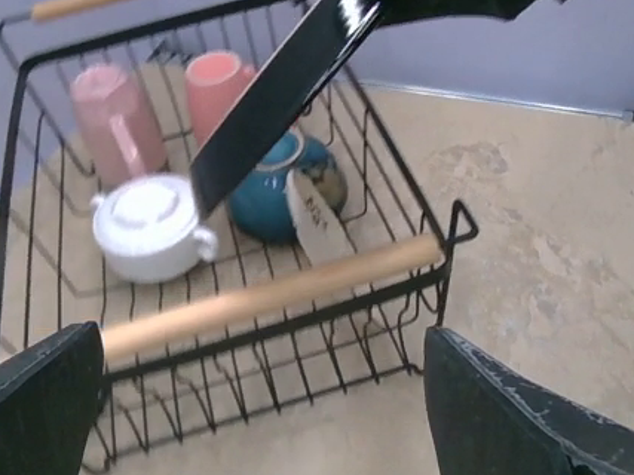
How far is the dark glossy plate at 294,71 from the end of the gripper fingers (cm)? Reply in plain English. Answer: Distance from the fingertips to the dark glossy plate at 294,71: 15.3 cm.
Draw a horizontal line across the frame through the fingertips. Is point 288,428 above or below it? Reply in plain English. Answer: In the frame, point 288,428 is below the fingertips.
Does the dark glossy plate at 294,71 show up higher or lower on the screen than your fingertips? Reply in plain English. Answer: In the photo, the dark glossy plate at 294,71 appears higher than the fingertips.
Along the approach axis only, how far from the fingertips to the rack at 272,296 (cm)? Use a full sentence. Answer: The forward distance from the fingertips along the gripper's pointing direction to the rack at 272,296 is 12.7 cm.
